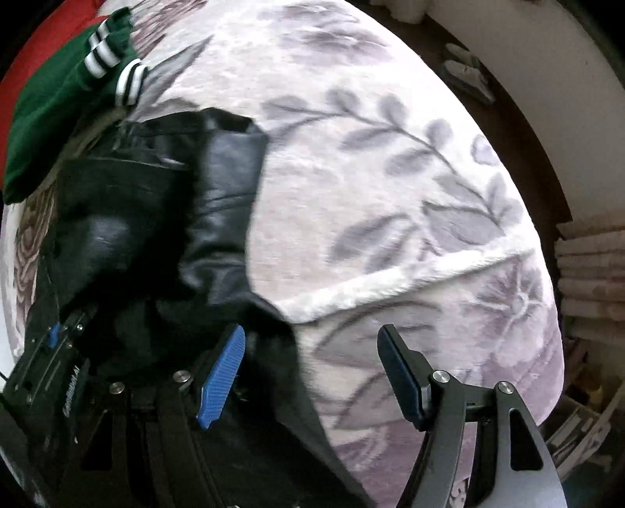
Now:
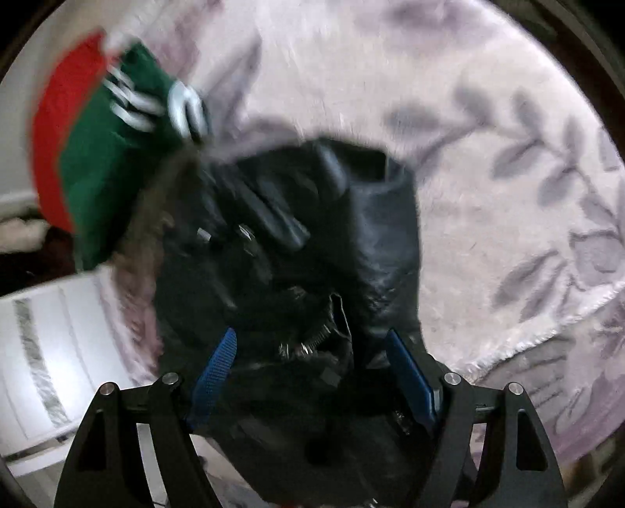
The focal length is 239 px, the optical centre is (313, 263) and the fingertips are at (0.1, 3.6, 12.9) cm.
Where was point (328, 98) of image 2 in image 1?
[231, 88]
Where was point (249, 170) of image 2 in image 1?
[152, 129]
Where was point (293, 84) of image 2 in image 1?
[212, 75]
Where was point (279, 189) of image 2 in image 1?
[167, 145]
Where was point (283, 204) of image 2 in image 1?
[164, 153]
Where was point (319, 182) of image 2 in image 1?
[195, 140]
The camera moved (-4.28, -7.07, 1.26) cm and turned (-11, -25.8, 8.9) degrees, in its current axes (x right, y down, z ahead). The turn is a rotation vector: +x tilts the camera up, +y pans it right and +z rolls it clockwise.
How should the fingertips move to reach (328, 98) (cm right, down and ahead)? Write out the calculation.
In image 1: (231, 88)
Lens distortion: too large to triangulate
Depth by eye ≈ 15.5 cm
Right of the camera ≈ 1.2 cm
Down from the camera ≈ -12.9 cm
Offset = (right, down, depth) - fingertips = (1.2, -12.9, 15.5) - (0.1, 3.6, 12.9) = (1.1, -16.5, 2.6) cm
Would closing now pinch that exact spot? no
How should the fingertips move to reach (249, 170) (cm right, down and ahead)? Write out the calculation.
In image 1: (152, 129)
Lens distortion: too large to triangulate
Depth by eye ≈ 18.9 cm
Right of the camera ≈ -5.6 cm
Down from the camera ≈ -8.0 cm
Offset = (right, down, depth) - fingertips = (-5.6, -8.0, 18.9) - (0.1, 3.6, 12.9) = (-5.7, -11.6, 6.0) cm
Would closing now pinch that exact spot? no
